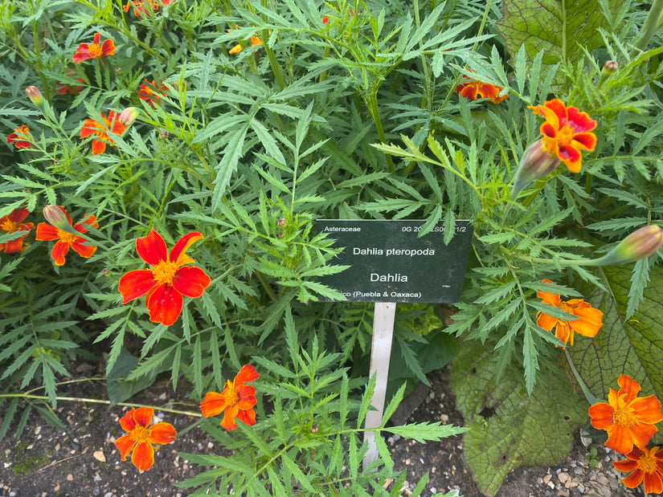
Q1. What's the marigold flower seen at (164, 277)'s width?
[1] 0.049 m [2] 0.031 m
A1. [1]

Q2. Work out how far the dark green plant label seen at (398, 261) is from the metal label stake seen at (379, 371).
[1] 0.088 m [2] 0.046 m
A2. [1]

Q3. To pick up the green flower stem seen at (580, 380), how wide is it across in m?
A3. 0.003 m

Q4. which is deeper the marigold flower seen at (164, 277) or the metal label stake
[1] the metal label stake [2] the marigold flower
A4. [1]

